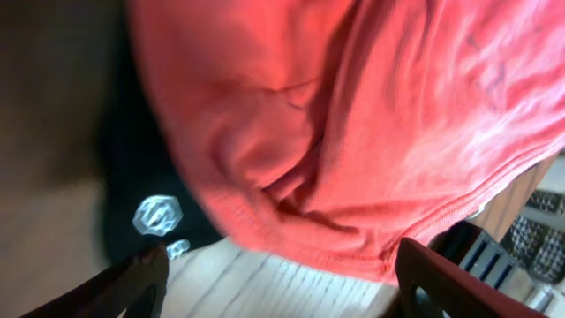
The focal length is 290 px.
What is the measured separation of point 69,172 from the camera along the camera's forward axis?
0.122 m

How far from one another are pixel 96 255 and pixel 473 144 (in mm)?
216

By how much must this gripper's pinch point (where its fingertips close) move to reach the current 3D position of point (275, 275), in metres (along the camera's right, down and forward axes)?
(-0.002, 0.033, 0.071)

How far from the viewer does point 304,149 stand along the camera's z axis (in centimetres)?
14.1

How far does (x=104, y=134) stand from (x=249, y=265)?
98mm

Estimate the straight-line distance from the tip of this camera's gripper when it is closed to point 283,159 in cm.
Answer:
5.5

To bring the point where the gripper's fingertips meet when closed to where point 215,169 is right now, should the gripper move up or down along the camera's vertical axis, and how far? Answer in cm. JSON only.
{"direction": "up", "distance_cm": 3.0}

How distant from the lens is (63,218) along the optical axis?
124mm

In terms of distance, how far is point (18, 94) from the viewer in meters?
0.111

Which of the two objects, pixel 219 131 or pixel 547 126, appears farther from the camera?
pixel 547 126

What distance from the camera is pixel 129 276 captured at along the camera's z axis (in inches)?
2.80

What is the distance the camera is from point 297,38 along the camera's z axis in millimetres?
132

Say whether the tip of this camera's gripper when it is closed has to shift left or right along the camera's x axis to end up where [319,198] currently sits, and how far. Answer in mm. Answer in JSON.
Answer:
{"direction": "right", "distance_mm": 20}

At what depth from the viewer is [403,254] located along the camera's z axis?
91 millimetres

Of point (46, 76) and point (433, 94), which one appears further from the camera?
point (433, 94)

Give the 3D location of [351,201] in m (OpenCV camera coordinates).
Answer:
(0.039, 0.024, 0.155)

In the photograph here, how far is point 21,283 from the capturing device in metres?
0.124

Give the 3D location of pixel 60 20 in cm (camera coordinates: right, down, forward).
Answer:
(-8.6, -5.4, 11.1)

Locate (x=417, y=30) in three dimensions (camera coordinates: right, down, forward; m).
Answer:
(0.066, -0.062, 0.138)

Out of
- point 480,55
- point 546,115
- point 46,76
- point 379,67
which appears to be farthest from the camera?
point 546,115

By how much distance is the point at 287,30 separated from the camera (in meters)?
0.130

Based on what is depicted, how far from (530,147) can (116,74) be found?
254 mm

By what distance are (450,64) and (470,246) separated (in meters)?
0.122

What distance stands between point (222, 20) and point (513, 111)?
18.2cm

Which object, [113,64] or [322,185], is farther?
[322,185]

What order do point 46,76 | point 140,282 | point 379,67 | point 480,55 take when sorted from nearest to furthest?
point 140,282
point 46,76
point 379,67
point 480,55

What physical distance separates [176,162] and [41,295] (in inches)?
3.30
